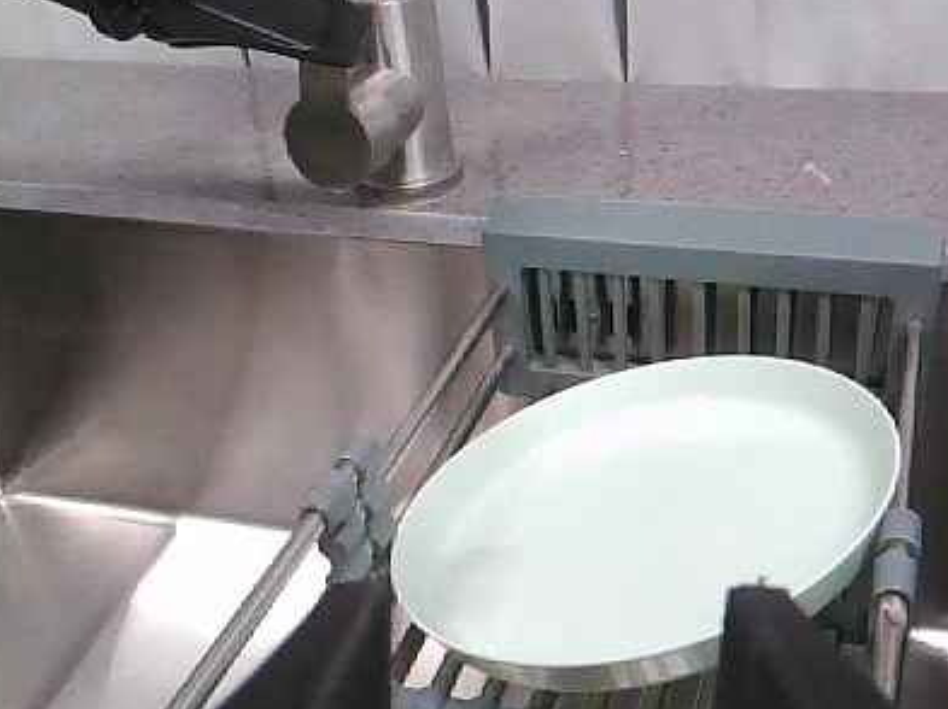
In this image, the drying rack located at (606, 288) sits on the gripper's right.
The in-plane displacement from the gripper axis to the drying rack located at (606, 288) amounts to 2.6 cm to the right and 8.8 cm down.
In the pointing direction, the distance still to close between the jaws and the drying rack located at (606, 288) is 40.7 cm.
